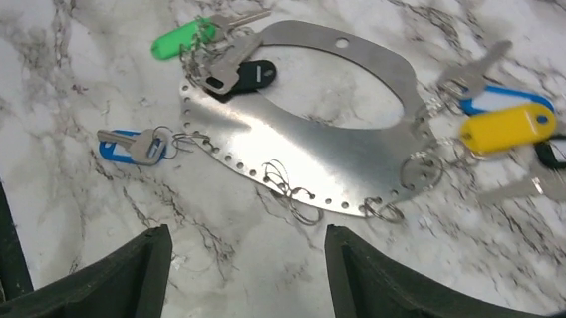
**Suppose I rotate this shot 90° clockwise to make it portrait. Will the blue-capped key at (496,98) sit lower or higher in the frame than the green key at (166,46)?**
Lower

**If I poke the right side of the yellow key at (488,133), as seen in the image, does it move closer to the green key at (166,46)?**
Yes

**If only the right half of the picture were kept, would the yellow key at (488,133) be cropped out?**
No

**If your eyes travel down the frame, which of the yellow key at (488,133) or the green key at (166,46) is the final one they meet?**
The yellow key

